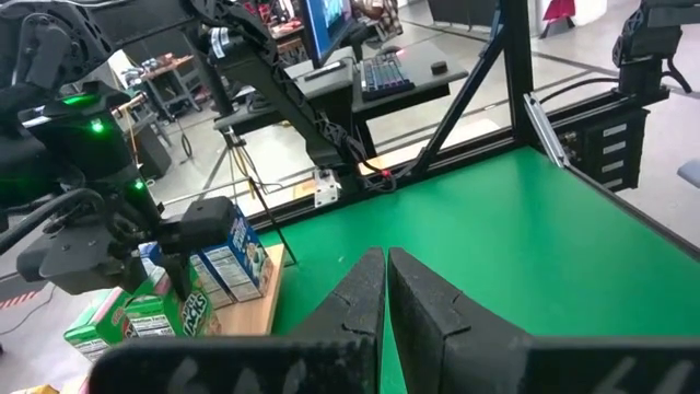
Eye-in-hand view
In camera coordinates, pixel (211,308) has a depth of 0.445 m.
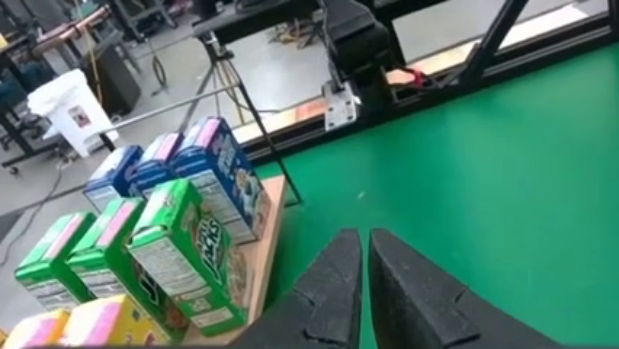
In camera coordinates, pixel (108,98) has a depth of 4.101 m.
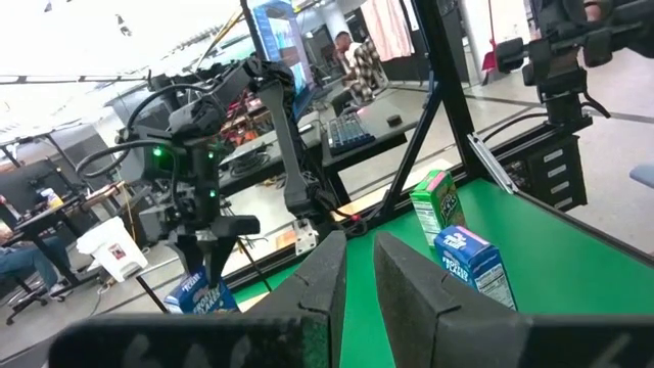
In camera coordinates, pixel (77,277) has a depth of 3.685 m.
